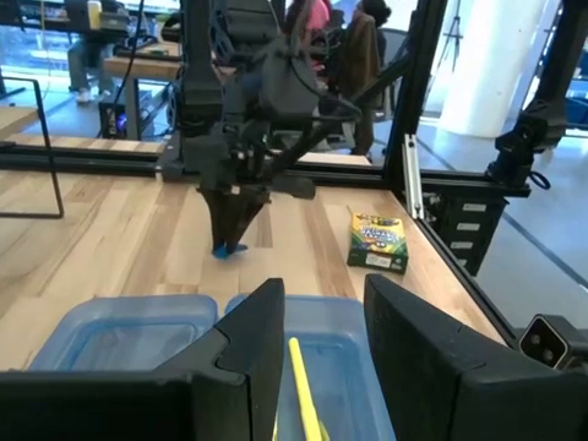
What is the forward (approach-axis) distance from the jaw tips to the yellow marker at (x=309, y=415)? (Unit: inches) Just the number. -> 5.4
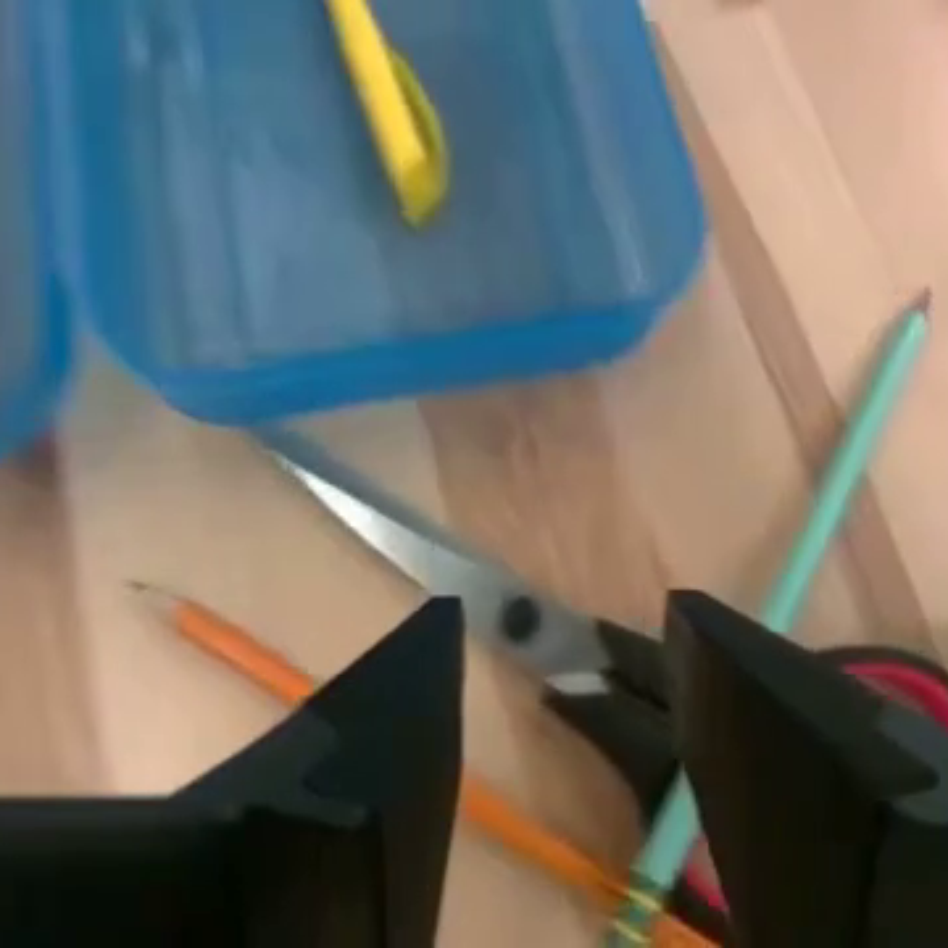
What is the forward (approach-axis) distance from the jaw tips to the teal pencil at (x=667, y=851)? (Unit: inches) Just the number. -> 1.8
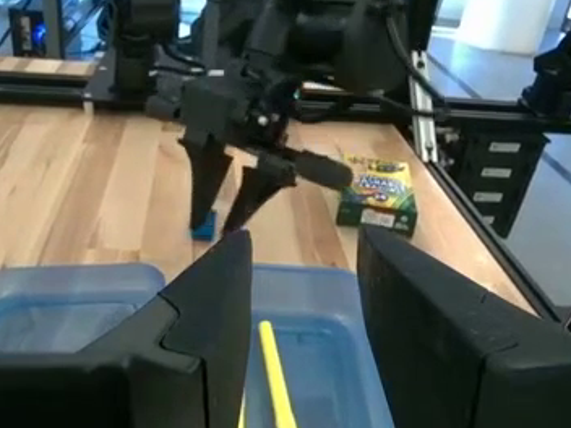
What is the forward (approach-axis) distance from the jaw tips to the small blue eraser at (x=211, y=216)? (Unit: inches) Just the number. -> 13.3
